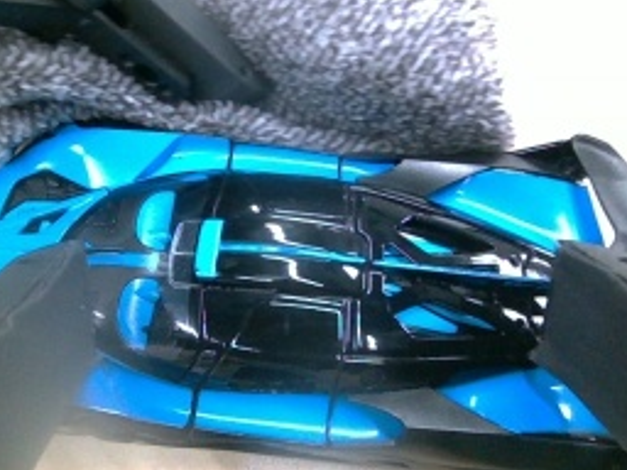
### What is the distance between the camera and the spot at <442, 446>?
3.7 in.

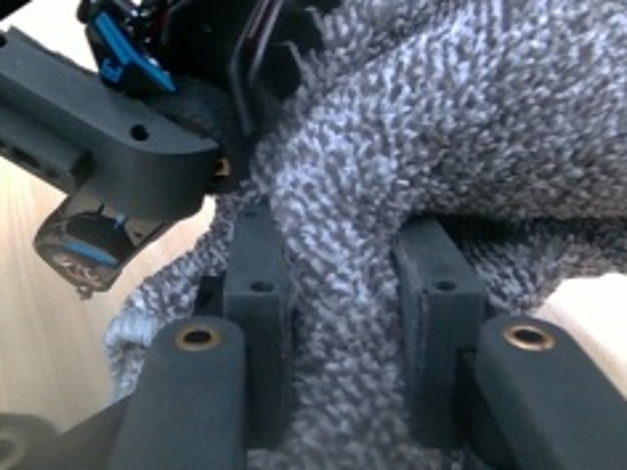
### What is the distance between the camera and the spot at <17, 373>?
10.1 in.

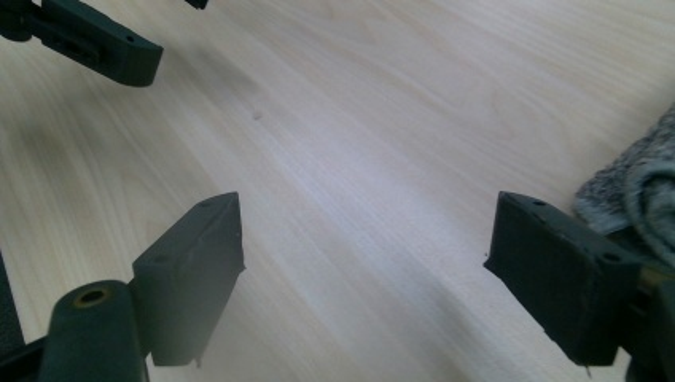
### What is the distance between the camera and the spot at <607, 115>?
6.7 in.

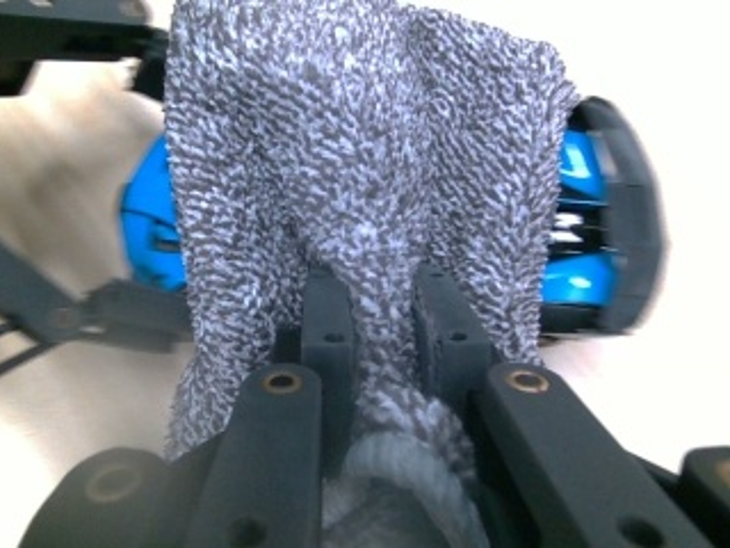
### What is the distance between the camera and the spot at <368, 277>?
3.5 in.

